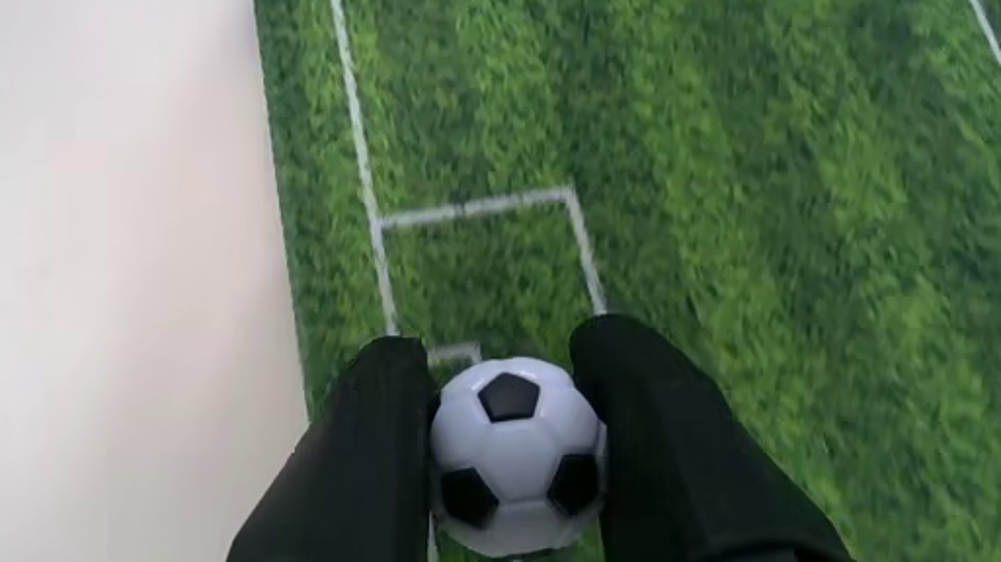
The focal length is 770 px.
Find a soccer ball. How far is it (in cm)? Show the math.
Pixel: (516, 453)
Edges: (519, 358), (519, 557)
Apparent size = 557 - 358 = 199 px
True size ~ 2.2 cm
Distance = focal length * true size / apparent size = 770 * 2.2 / 199 = 8.5 cm
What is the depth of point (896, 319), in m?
0.115
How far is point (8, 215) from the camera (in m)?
0.123
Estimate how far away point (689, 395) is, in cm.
7.6
